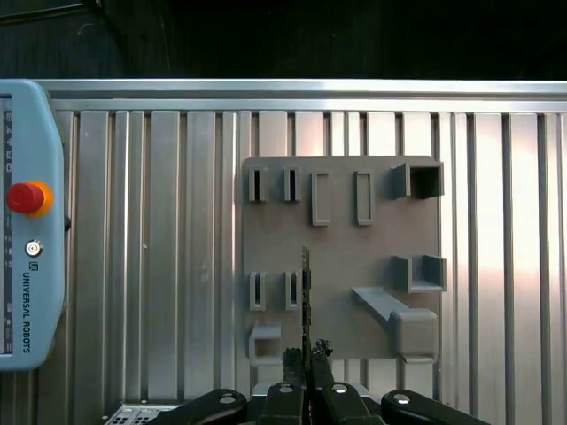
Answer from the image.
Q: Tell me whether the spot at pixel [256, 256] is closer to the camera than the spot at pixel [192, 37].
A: yes
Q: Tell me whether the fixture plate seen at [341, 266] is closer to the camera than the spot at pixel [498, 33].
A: yes
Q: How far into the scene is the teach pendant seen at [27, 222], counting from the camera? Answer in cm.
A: It's about 34.4 centimetres away.
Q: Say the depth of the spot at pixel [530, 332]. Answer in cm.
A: It's 37.7 centimetres away.
